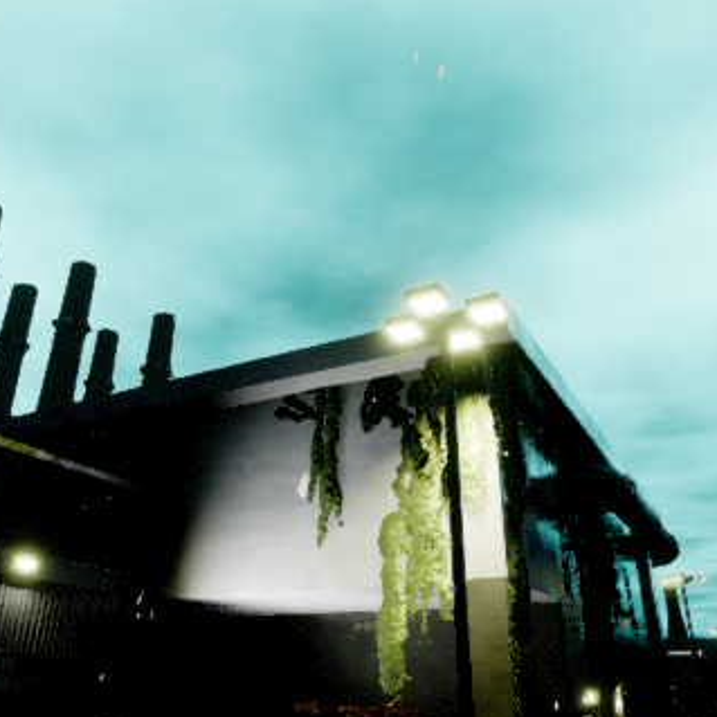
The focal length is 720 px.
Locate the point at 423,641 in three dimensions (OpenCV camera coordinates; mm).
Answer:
(1672, 7422, 19020)

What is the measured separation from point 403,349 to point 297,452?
398cm

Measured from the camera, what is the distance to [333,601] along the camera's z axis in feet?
60.0

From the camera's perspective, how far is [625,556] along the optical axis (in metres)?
29.9

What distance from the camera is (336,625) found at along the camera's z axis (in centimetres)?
2033

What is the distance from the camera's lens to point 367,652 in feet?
64.4

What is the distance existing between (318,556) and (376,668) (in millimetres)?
4609

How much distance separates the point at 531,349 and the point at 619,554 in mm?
15065

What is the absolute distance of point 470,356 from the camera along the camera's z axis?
16.3 metres

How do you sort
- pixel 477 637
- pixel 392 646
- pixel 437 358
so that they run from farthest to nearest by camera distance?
pixel 437 358 > pixel 392 646 > pixel 477 637

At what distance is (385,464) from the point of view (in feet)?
55.6

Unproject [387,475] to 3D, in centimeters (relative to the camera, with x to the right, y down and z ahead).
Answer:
(66, 276, 1680)

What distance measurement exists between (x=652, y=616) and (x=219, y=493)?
20968 mm

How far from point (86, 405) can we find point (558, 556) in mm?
14416

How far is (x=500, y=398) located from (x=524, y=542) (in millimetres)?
3890

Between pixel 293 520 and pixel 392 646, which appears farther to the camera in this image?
pixel 293 520

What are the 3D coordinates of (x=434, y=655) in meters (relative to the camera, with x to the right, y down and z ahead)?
(1.93, 7.65, 18.74)

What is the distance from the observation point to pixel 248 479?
18684 mm

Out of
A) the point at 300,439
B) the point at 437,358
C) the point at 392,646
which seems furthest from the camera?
the point at 300,439

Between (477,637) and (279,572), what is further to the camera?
(279,572)

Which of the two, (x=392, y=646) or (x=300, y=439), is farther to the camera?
(x=300, y=439)

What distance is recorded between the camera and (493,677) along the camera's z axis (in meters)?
13.6

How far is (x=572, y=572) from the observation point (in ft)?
69.3
